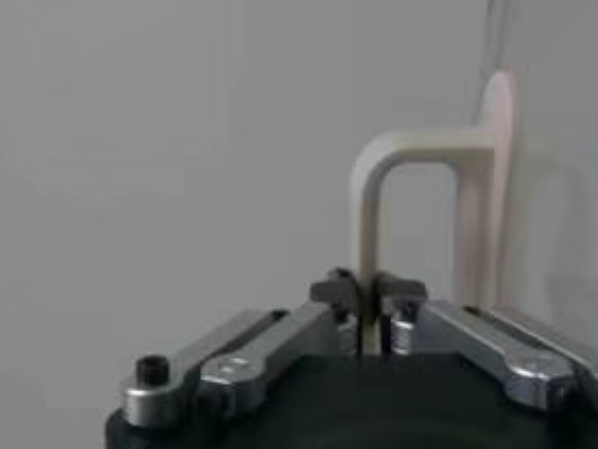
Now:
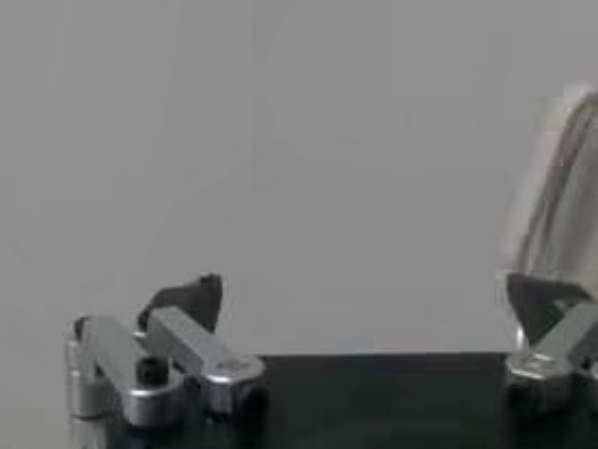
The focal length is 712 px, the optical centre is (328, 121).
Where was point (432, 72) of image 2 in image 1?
out of view
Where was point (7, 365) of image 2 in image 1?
[111, 38]
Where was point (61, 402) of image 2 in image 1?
[173, 65]
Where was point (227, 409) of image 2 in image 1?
on the gripper
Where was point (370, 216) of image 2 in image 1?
out of view
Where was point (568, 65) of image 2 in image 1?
out of view
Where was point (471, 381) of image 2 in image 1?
on the gripper
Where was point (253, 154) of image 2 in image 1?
out of view
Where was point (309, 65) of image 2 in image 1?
out of view
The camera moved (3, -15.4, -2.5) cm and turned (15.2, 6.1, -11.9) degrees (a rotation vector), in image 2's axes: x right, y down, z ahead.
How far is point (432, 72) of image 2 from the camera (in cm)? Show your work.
Same point in image 1: out of view, so can't triangulate
Estimated depth ~ 57.5 cm
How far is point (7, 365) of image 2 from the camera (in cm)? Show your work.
Same point in image 1: (111, 38)
Lens distortion: small
With the camera's turn undone = (111, 38) rotated by (-15.2, -6.1, 11.9) degrees = (29, 174)
Parallax in y = 174 - 365 = -191 px
Pixels from centre = 174 - 121 = 53 px
Depth = (focal length * move down - pixels from centre * move ahead) / parallax = (712 * (-15.4) - 53 * (-2.5)) / (-191) = (-10964.8 - (-132.5)) / (-191) = -10832.3 / (-191) = 56.7 cm
